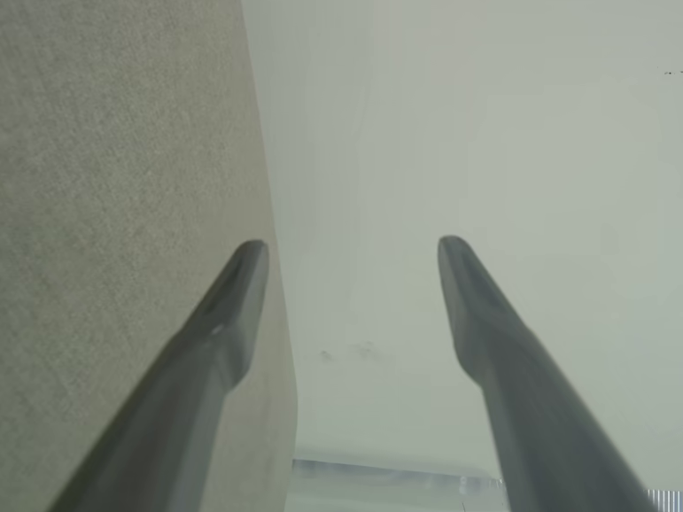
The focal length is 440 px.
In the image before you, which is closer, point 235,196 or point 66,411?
point 66,411

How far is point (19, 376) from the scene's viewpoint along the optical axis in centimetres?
15.2

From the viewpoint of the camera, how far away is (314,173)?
26.87 inches

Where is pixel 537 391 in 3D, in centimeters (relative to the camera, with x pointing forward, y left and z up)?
(6.7, -3.0, -2.1)

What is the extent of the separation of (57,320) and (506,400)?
0.160 m

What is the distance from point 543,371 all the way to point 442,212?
2.118 ft

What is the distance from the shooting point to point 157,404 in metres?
0.068

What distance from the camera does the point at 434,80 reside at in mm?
563

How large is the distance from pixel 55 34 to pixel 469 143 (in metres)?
0.556

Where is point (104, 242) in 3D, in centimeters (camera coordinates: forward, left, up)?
(18.2, 9.7, 0.6)

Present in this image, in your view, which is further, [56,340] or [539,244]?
[539,244]

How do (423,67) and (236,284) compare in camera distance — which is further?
(423,67)

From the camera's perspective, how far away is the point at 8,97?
0.131m

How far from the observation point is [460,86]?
22.16 inches

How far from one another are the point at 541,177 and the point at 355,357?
0.542m

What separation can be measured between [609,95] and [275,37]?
1.504 feet

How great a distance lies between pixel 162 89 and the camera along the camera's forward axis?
20.7 centimetres

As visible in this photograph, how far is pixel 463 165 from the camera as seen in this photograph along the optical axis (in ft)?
2.084

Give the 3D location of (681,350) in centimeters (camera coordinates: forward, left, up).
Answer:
(79.9, -66.2, -18.6)

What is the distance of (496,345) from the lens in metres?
0.075

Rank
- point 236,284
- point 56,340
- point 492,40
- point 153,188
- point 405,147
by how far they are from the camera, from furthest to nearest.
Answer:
point 405,147 → point 492,40 → point 153,188 → point 56,340 → point 236,284

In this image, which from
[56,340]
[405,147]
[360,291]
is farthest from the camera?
[360,291]

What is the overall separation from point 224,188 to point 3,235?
0.524 feet
